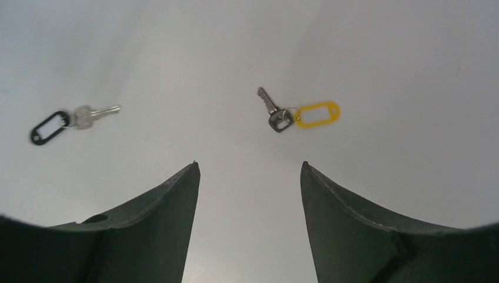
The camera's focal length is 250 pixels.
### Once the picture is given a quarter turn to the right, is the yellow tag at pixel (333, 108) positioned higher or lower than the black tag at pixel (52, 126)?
Lower.

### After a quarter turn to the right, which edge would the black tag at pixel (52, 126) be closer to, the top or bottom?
Top.

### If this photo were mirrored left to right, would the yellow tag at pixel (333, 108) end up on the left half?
Yes.

